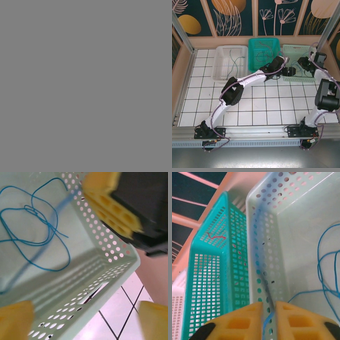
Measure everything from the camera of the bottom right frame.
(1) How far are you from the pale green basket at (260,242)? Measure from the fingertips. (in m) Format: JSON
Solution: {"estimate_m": 0.172}
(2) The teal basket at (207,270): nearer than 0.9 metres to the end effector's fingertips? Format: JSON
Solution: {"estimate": true}
